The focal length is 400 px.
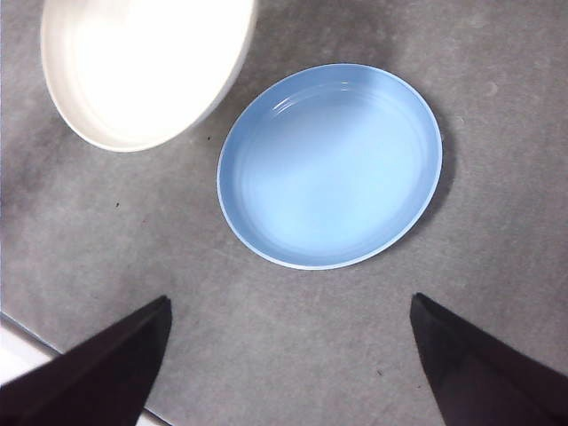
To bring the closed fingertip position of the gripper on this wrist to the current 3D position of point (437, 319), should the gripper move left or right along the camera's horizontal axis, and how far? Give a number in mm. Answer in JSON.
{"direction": "right", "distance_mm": 36}

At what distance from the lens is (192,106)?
1.048 ft

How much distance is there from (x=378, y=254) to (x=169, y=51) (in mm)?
249

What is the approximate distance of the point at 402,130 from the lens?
356 mm

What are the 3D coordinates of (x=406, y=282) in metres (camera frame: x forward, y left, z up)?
(0.317, -0.091, -0.056)

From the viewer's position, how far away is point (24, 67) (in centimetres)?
57.7

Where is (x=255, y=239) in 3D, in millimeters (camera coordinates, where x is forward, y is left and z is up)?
(348, 31, -24)

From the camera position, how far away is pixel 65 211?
0.450m

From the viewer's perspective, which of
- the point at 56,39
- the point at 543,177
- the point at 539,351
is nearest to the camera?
the point at 539,351

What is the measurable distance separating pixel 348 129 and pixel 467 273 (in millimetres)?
164

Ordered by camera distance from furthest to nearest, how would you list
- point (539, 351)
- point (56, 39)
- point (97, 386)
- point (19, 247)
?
point (19, 247), point (56, 39), point (539, 351), point (97, 386)

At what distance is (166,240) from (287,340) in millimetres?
160

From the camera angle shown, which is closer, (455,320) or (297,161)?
(455,320)

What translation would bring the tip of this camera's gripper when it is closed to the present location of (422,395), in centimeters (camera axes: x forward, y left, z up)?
(16.3, -9.3, -10.1)

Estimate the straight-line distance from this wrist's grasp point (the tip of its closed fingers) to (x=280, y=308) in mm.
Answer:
223

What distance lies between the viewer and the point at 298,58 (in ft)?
1.421

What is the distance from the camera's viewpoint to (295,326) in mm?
330

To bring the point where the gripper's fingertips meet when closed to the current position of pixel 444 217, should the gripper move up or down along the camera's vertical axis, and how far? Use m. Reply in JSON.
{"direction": "up", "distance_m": 0.025}

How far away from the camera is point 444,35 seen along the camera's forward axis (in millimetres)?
390

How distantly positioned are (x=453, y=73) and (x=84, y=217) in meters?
0.404

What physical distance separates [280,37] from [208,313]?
308 mm

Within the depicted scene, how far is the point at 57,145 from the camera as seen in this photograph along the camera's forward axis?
494mm

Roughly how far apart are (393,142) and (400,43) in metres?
0.116

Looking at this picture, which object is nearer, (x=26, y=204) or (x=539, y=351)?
(x=539, y=351)

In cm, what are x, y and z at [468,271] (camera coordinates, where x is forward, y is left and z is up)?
(30.7, -13.5, -4.5)

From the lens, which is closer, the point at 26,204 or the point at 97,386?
the point at 97,386

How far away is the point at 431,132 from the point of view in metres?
0.331
